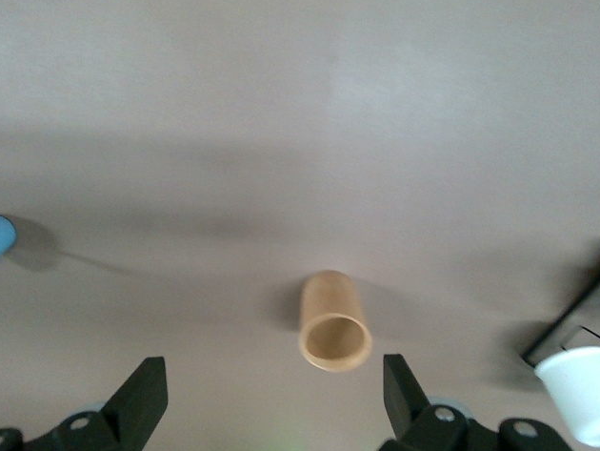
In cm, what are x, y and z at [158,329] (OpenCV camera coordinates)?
(-22.5, 16.5, 58.5)

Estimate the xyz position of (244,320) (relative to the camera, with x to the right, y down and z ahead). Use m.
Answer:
(-0.087, 0.148, 0.574)

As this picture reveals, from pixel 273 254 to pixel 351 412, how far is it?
31.0 centimetres

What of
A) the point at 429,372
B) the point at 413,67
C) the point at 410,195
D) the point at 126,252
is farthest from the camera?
the point at 429,372

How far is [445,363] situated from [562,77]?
1.433ft

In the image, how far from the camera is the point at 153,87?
48.0 cm

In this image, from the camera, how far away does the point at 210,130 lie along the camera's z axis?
493mm

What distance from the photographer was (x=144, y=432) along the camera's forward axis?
12.8 centimetres

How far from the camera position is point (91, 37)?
18.30 inches

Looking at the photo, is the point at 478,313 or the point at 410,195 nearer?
the point at 410,195

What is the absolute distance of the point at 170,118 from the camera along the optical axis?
0.491 m

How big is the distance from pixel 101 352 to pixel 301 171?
1.456 feet

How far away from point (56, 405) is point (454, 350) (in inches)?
26.79

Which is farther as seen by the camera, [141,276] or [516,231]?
[141,276]

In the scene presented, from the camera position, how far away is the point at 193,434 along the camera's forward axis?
64.3 centimetres

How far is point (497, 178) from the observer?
1.634 feet

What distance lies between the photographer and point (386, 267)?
540 mm

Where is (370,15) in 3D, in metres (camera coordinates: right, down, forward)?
(0.087, -0.257, 0.447)

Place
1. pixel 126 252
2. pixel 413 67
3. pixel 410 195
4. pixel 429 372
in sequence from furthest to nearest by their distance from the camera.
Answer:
1. pixel 429 372
2. pixel 126 252
3. pixel 410 195
4. pixel 413 67

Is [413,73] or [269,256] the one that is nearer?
[413,73]

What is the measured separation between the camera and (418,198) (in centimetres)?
51.0

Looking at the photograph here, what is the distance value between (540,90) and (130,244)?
23.52 inches

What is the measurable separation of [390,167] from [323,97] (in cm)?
12.9
